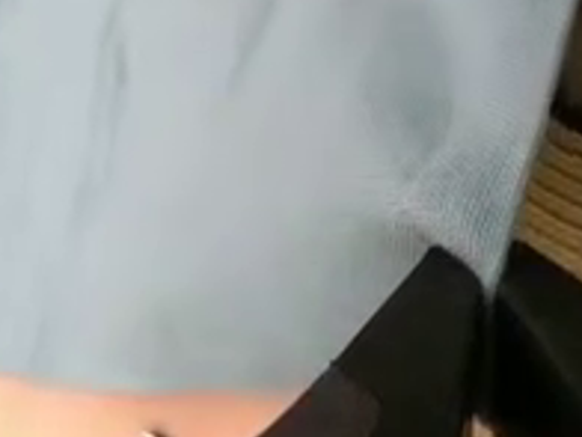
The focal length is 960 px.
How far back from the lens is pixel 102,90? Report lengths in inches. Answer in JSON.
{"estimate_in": 13.8}
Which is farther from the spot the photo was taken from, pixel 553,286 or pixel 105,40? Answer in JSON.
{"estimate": "pixel 105,40"}
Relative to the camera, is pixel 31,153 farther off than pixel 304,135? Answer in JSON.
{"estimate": true}
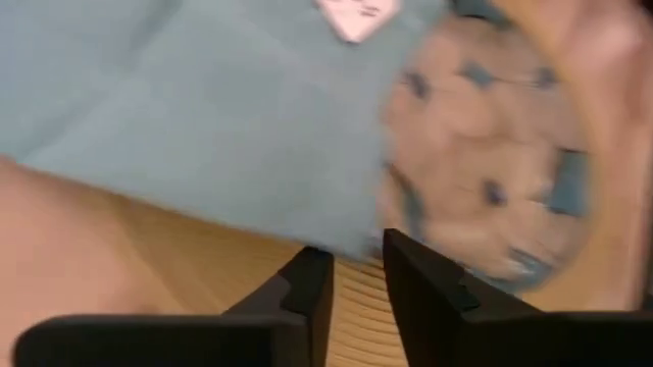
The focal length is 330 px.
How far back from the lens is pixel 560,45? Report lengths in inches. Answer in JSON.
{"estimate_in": 12.1}
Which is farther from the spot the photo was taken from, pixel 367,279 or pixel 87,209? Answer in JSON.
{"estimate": "pixel 367,279"}
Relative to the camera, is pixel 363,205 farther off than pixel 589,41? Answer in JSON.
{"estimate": false}
